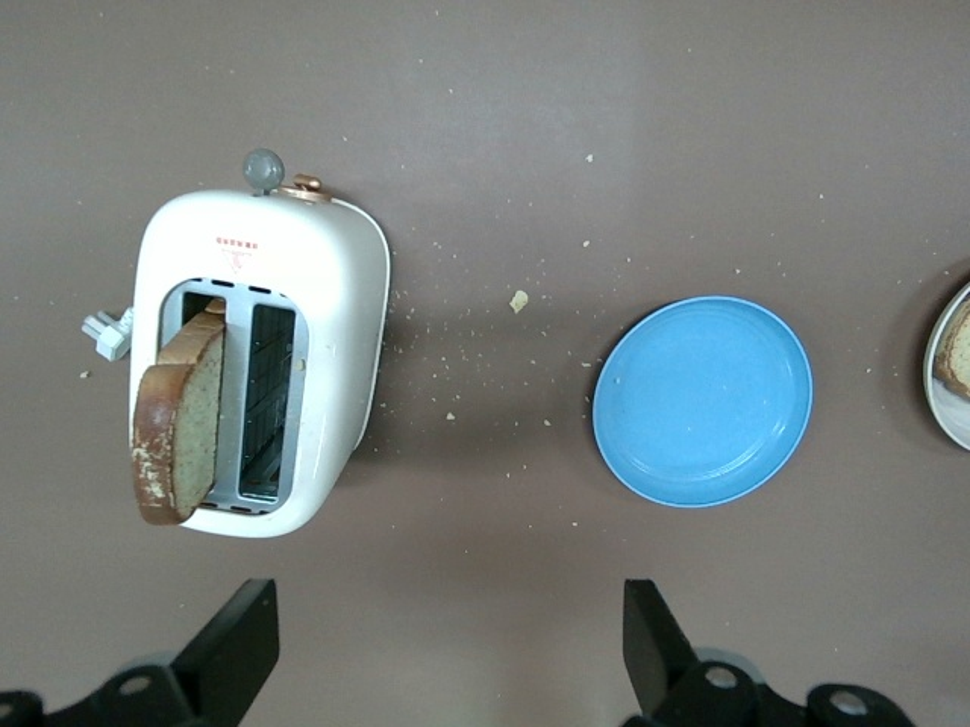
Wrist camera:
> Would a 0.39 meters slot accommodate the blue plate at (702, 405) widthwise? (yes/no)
Yes
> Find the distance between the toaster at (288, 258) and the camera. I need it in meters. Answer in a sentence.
The toaster at (288, 258) appears at a camera distance of 0.339 meters.
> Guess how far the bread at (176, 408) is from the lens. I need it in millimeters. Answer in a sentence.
The bread at (176, 408) lies at roughly 294 millimeters from the camera.
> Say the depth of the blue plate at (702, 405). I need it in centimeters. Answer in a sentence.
In this image, the depth of the blue plate at (702, 405) is roughly 54.1 centimeters.
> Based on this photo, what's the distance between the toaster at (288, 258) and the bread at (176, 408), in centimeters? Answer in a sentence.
The direct distance between the toaster at (288, 258) and the bread at (176, 408) works out to 10.4 centimeters.
